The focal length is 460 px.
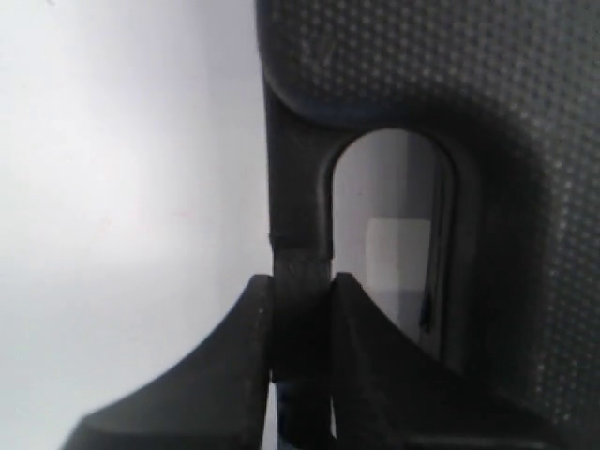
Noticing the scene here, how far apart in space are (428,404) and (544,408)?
51mm

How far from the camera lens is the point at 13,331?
18.1 cm

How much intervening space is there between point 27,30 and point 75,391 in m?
0.135

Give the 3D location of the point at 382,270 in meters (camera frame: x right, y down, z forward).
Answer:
(0.028, 0.022, 0.151)

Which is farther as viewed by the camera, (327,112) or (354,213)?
(354,213)

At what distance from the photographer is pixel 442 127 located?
0.087m

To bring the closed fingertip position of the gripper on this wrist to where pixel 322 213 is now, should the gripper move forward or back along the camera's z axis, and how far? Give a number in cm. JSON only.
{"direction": "back", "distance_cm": 1.8}

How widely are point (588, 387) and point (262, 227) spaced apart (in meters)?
0.097

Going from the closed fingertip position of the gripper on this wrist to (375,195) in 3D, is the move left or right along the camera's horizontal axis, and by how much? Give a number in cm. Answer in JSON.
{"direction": "right", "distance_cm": 2.2}

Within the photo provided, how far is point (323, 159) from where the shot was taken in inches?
3.86

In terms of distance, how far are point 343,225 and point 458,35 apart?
0.080 m

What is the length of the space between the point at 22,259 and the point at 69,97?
64 millimetres

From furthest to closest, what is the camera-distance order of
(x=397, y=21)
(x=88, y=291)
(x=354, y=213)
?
1. (x=88, y=291)
2. (x=354, y=213)
3. (x=397, y=21)

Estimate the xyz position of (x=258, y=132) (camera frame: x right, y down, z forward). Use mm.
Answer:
(-13, -23, 146)

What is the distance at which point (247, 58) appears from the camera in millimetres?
140

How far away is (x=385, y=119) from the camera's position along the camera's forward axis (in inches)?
3.38

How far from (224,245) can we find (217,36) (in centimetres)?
6.7

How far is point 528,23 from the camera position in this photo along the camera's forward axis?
7.8cm

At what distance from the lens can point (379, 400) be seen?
62mm

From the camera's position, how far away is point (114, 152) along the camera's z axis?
0.155m

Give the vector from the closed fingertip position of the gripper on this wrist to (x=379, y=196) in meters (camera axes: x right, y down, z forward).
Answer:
(0.024, -0.034, 0.025)

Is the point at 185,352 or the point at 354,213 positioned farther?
the point at 185,352

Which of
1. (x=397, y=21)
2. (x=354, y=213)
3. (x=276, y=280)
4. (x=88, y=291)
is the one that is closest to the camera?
(x=397, y=21)

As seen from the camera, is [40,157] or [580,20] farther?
[40,157]

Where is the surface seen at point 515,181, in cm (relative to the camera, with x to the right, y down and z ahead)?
(4.1, -0.4, 8.8)

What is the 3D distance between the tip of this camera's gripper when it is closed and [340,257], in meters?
0.038

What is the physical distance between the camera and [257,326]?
8.8cm
